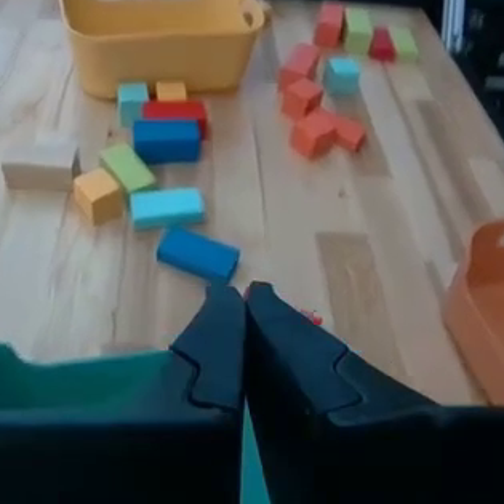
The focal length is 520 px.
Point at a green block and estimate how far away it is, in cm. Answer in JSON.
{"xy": [119, 160], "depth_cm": 46.9}
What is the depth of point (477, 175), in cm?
51.7
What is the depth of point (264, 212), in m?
0.46
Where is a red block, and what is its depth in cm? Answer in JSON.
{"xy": [188, 109], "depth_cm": 50.5}
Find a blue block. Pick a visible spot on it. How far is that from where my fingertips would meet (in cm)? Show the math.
Where the fingertips would meet: pixel (238, 312), depth ≈ 11.0 cm
Blue block: pixel (191, 253), depth ≈ 40.6 cm
Ahead = object depth - fingertip depth = 40.6 - 11.0 = 29.6 cm
Right of the fingertips ≈ -0.9 cm
Down from the fingertips ≈ 0.6 cm
Straight-line distance = √(ahead² + right² + down²) = √(29.6² + (-0.9)² + 0.6²) = 29.6 cm
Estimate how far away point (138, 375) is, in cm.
31.6
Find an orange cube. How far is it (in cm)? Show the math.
Position in the image: (301, 96)
Opposite edges: (286, 113), (316, 83)
Apparent size = √((316 - 286)² + (113 - 83)²) = 42 px
True size ≈ 4.3 cm
Depth = focal length · true size / apparent size = 520 · 4.3 / 42 = 53.2 cm
